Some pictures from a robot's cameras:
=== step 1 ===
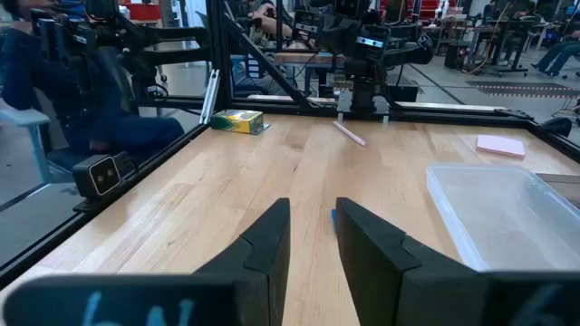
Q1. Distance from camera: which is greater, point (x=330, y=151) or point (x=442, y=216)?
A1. point (x=330, y=151)

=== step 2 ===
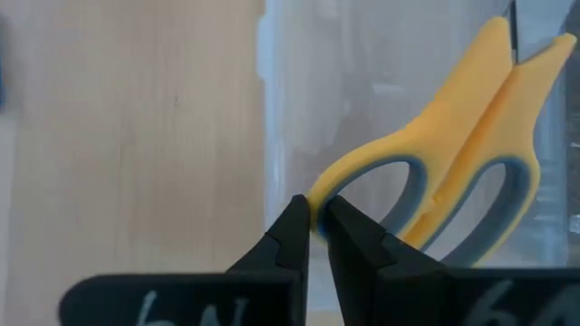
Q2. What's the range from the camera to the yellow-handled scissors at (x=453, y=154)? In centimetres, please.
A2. 8.8

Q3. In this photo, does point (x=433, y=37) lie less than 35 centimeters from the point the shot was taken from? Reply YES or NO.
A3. YES

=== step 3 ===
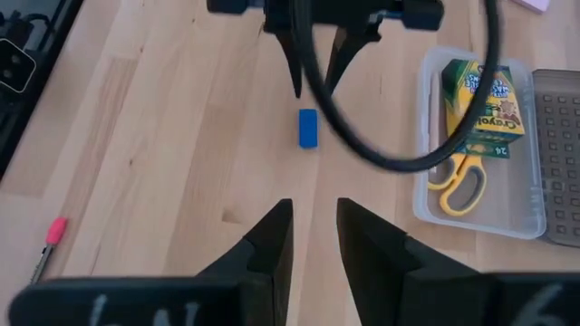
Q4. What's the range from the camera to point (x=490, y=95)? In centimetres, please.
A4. 33.5

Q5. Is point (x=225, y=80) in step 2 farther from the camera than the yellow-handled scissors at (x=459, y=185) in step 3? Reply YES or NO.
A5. NO

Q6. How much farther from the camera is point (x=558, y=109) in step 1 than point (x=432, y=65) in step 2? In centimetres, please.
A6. 330.3

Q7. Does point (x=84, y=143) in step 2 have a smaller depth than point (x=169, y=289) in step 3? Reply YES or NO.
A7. NO

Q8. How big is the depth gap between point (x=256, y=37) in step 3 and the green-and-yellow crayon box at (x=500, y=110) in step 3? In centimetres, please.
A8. 5.3

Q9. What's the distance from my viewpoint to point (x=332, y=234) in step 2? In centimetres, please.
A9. 9.1

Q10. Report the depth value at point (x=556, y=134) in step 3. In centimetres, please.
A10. 36.6

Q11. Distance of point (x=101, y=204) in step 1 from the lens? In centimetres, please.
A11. 38.5

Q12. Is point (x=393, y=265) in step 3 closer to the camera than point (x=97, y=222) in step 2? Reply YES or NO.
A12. YES

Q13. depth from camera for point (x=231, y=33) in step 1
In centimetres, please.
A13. 73.8

